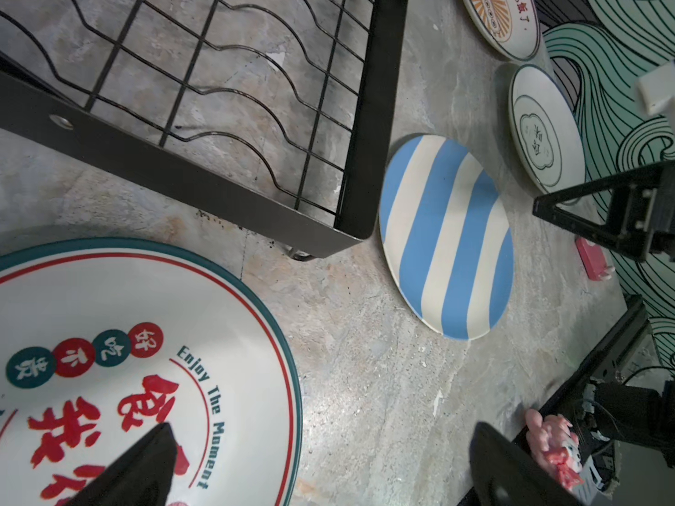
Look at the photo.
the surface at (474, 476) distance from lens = 9.5 centimeters.
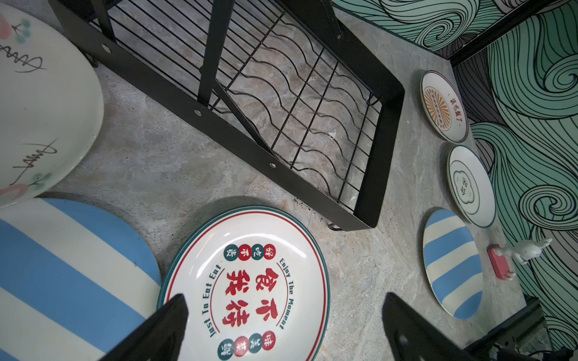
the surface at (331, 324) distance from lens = 28.6 centimeters.
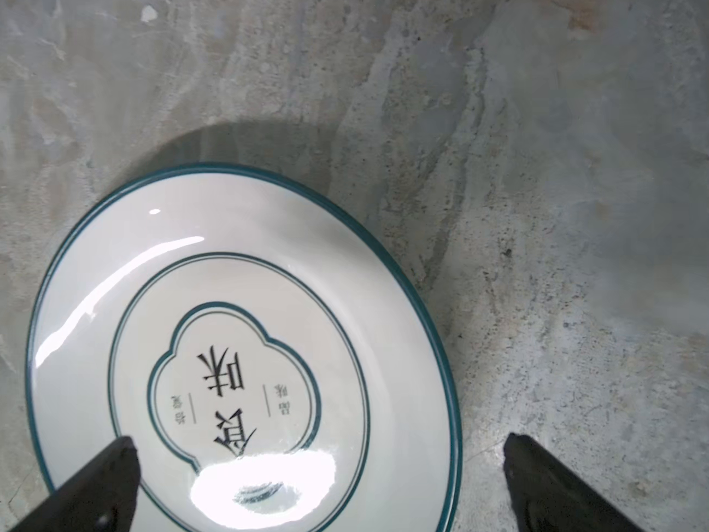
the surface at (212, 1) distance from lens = 15.6 centimeters.
